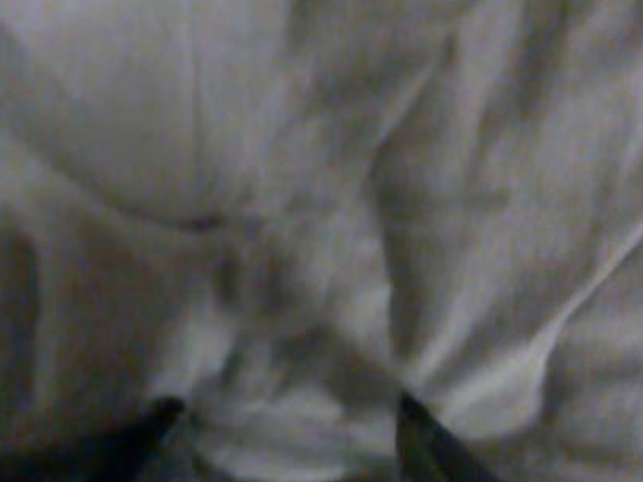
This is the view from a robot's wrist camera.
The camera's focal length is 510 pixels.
Operator: Distance from camera to point (x=561, y=172): does it exceed 20 centimeters? Answer yes or no.
Robot: No.
Operator: I want to know how far point (x=0, y=457) is from the camera. Round it.
Robot: Point (x=0, y=457) sits about 9 centimeters away.
Operator: How far away from the viewer does point (x=413, y=24) sit? Round it.
Robot: 9 centimeters or so.
